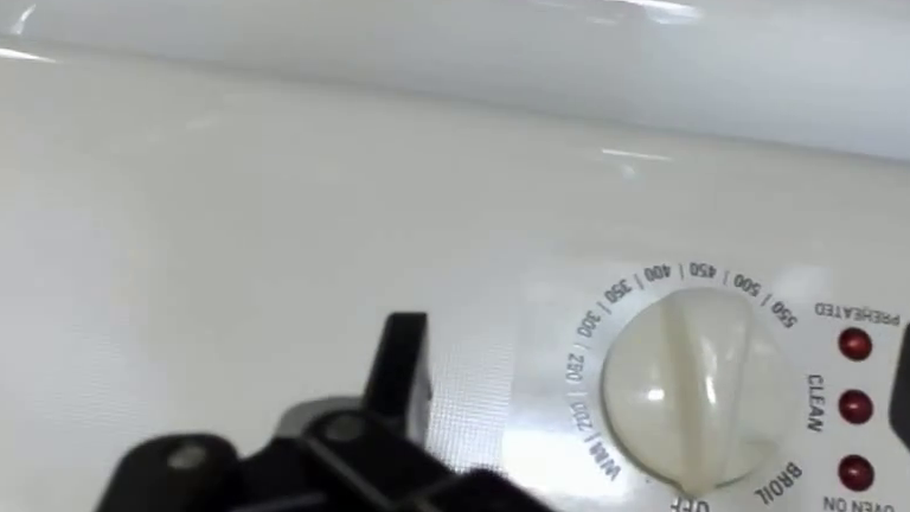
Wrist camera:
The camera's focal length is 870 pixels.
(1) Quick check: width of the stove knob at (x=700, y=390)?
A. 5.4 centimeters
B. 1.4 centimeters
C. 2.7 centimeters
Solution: A. 5.4 centimeters
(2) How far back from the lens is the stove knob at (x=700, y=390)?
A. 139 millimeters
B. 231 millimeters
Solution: B. 231 millimeters
